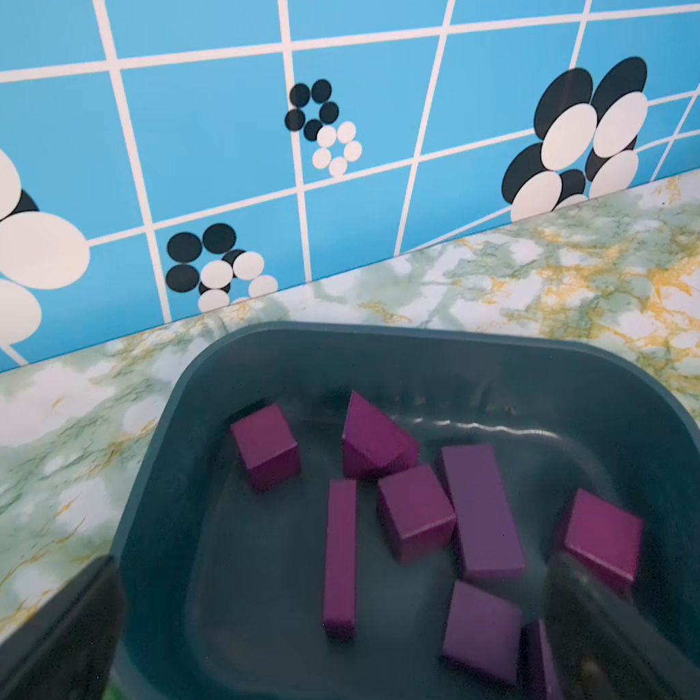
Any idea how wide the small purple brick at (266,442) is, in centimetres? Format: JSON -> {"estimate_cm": 2.9}
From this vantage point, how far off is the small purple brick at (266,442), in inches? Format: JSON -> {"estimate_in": 9.7}
